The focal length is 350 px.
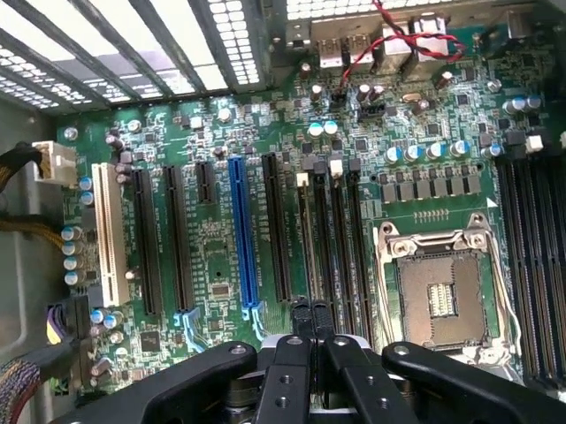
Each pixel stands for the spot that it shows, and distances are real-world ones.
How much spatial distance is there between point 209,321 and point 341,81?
16.2 cm

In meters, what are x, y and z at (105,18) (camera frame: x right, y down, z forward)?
(-0.070, -0.078, 0.136)

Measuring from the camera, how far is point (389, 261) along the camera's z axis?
21.2cm

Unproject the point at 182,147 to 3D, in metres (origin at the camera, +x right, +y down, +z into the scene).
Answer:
(-0.063, -0.043, 0.220)

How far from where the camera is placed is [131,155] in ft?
0.719

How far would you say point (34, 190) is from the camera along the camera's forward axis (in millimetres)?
208

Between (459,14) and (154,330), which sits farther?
(154,330)

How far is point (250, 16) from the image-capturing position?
5.59 inches

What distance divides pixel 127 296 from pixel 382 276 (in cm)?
15.7

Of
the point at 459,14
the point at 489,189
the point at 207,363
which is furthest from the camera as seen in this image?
the point at 489,189

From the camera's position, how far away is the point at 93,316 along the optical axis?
0.688 feet

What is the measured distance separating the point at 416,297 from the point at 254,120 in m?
0.148

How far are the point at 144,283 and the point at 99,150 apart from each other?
9.0 cm

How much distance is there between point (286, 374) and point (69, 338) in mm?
137

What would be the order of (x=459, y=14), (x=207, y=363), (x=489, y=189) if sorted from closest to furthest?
1. (x=207, y=363)
2. (x=459, y=14)
3. (x=489, y=189)

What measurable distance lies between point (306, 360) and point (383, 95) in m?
0.177

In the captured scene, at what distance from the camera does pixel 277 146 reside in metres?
0.219

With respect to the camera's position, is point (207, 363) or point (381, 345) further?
point (381, 345)

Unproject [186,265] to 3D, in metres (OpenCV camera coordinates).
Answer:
(-0.059, 0.030, 0.214)

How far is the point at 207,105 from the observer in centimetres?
22.1

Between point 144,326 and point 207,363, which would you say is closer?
point 207,363

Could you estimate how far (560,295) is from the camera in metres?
0.207

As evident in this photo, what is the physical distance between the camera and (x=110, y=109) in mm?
222
